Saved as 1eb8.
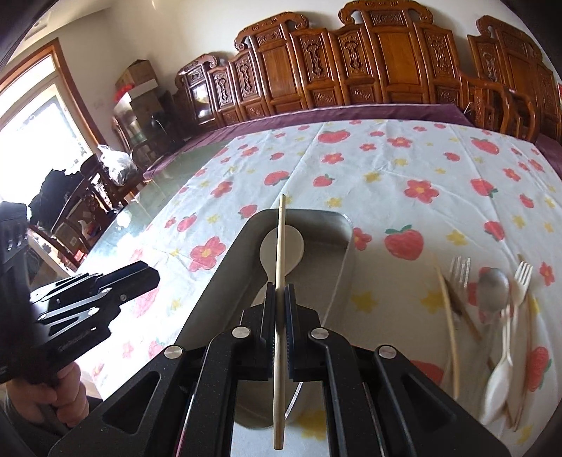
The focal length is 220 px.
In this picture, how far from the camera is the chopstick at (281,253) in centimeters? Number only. 15
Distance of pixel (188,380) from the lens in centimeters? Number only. 6
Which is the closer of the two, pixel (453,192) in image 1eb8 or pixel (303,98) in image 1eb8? pixel (453,192) in image 1eb8
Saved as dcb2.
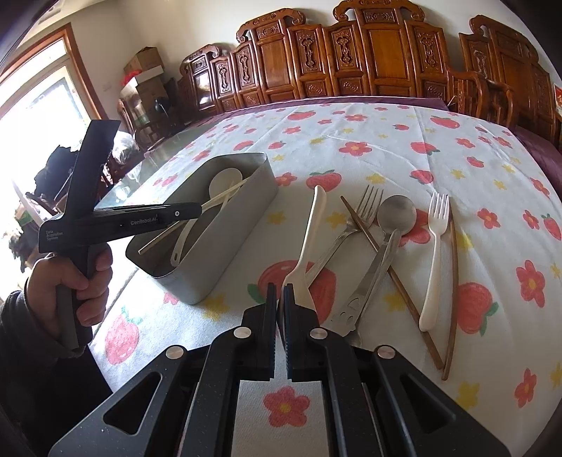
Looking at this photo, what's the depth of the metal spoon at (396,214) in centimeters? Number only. 20
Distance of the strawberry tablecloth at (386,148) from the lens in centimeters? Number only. 31
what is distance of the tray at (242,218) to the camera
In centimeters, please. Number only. 24
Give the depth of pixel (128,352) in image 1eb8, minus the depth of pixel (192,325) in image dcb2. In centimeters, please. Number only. 4
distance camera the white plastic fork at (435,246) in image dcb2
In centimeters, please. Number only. 17
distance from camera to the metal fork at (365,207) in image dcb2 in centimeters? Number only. 23
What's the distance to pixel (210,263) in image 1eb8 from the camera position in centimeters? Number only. 30
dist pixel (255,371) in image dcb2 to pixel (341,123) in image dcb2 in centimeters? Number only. 49
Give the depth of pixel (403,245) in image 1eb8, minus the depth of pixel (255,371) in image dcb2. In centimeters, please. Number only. 15
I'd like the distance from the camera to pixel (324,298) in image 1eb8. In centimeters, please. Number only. 21
